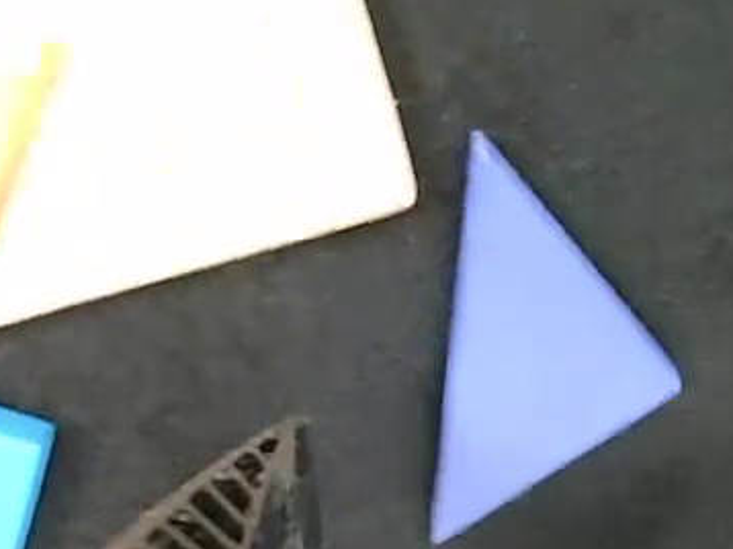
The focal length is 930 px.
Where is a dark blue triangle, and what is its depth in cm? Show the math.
Pixel: (535, 349)
Edge pixels: (449, 336), (669, 358)
Size in the image = √((669 − 449)² + (358 − 336)²) = 221 px
Actual size ≈ 3.4 cm
Depth = focal length × actual size ÷ size in the image = 930 × 3.4 ÷ 221 = 14.3 cm
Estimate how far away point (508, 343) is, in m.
0.139
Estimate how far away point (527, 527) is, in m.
0.162
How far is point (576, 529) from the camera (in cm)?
16.3
